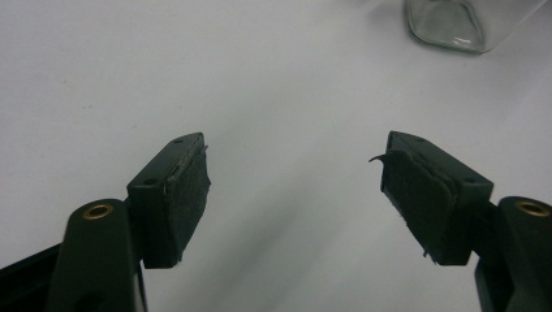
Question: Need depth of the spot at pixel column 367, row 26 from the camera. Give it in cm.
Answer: 23.0 cm

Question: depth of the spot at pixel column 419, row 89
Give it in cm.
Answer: 20.9 cm

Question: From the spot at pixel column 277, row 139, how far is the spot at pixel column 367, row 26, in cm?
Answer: 13.2 cm

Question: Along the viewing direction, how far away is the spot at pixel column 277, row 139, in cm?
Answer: 17.7 cm

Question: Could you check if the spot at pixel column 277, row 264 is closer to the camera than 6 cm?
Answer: no

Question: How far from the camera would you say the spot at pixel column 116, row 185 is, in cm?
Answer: 15.3 cm

